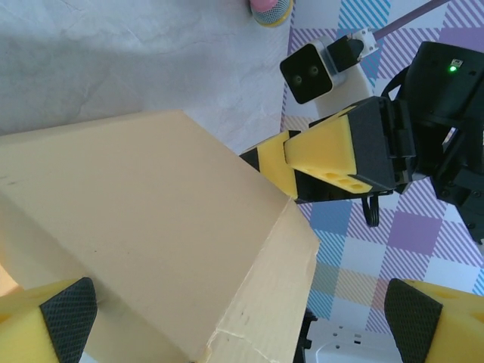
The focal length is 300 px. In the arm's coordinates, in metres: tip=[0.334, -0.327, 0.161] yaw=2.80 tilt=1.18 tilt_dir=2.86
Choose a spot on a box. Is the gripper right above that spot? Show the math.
Box: pixel (197, 253)
Going straight down, the gripper lands at: (175, 275)
Error right in the picture ≈ 0.016 m
Error up in the picture ≈ -0.002 m
Picture right, in the arm's axes = (cos(yaw), sin(yaw)) = (cos(2.80), sin(2.80)) = (-0.942, 0.335)
Picture up, in the arm's axes = (-sin(yaw), cos(yaw)) = (-0.335, -0.942)
Move = error right · picture right + error up · picture up = 0.016 · (-0.942, 0.335) + (-0.002) · (-0.335, -0.942) = (-0.014, 0.007) m
Target = tip + move = (0.334, -0.327) + (-0.014, 0.007) = (0.320, -0.320) m
Length of the move = √((-0.014)² + 0.007²) = 0.016 m
Lined up (within 0.02 m)? 0.016 < 0.02, so yes
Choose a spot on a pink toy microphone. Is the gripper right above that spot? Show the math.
Pink toy microphone: pixel (271, 13)
Going straight down, the gripper lands at: (175, 275)
Error right in the picture ≈ 0.326 m
Error up in the picture ≈ 0.119 m
Picture right, in the arm's axes = (cos(yaw), sin(yaw)) = (cos(2.80), sin(2.80)) = (-0.942, 0.335)
Picture up, in the arm's axes = (-sin(yaw), cos(yaw)) = (-0.335, -0.942)
Move = error right · picture right + error up · picture up = 0.326 · (-0.942, 0.335) + 0.119 · (-0.335, -0.942) = (-0.347, -0.003) m
Target = tip + move = (0.334, -0.327) + (-0.347, -0.003) = (-0.013, -0.330) m
Length of the move = √((-0.347)² + (-0.003)²) = 0.347 m
Lined up (within 0.02 m)? 0.347 ≥ 0.02, so no
